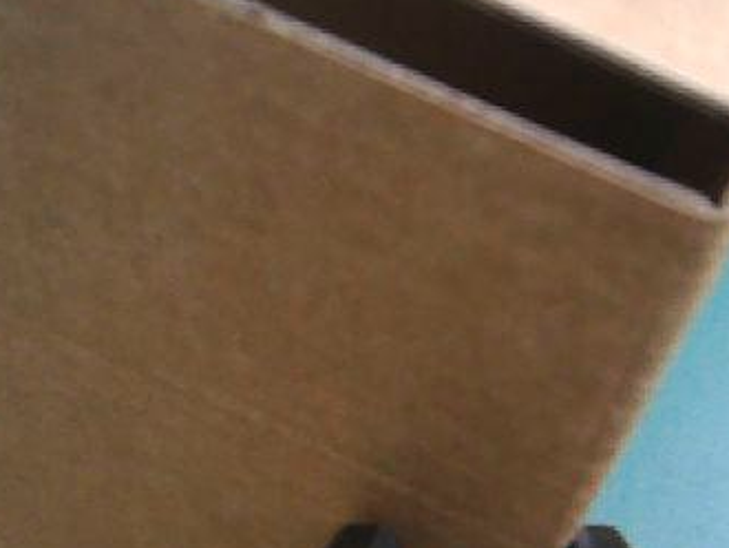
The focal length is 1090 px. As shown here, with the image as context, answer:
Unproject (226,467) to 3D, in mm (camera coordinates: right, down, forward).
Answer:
(-16, 22, 125)

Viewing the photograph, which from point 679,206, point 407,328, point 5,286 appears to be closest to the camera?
point 679,206

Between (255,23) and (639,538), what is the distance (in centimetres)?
21.4

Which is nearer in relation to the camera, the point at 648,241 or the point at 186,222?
the point at 648,241

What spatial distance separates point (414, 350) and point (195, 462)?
0.141 ft

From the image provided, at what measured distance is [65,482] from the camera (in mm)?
149

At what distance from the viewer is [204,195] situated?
9.7cm

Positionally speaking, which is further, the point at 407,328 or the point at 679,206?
the point at 407,328

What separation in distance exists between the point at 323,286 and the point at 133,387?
37 mm

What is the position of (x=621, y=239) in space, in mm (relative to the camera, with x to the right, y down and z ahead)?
(18, -2, 77)

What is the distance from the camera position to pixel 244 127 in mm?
89

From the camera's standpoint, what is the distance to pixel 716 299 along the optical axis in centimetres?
30.8

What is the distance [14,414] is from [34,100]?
0.057 metres

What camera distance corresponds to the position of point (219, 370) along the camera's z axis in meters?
0.113

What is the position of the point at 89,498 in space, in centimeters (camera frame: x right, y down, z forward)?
(-3.6, 3.0, 14.9)

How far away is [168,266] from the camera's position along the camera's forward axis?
0.106 meters

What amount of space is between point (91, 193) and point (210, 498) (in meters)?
0.044

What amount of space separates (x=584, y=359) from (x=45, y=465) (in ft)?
0.289

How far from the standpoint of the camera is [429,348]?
0.095m

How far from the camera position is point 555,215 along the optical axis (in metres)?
0.079

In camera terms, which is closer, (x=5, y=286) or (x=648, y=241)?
(x=648, y=241)

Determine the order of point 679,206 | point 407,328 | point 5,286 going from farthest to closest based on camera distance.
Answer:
point 5,286 > point 407,328 > point 679,206

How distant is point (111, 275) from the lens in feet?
0.366
